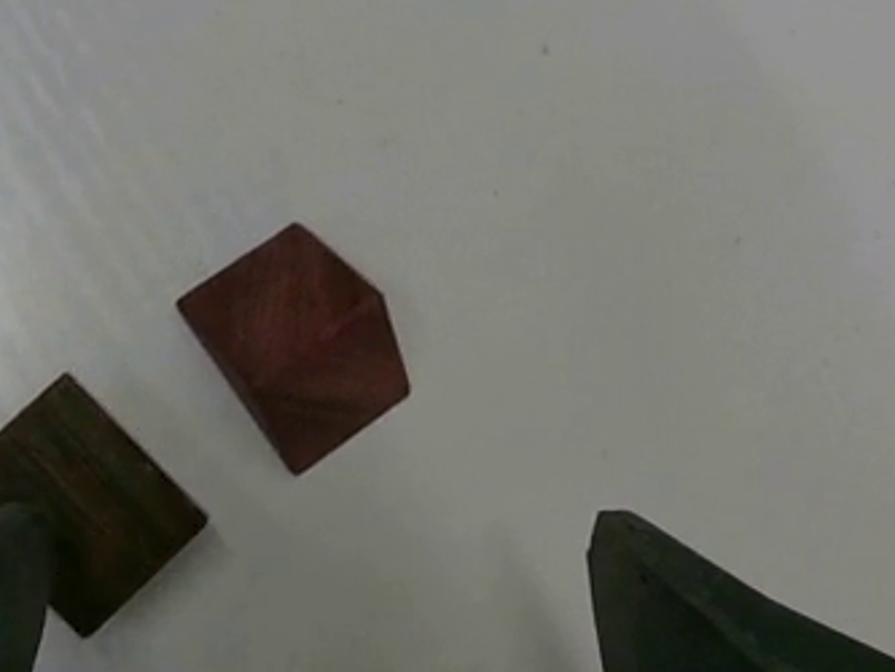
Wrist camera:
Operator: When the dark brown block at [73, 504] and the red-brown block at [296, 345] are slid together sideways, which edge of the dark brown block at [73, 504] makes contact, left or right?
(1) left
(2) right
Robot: (2) right
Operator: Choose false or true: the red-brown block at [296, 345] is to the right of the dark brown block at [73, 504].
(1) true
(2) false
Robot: (1) true
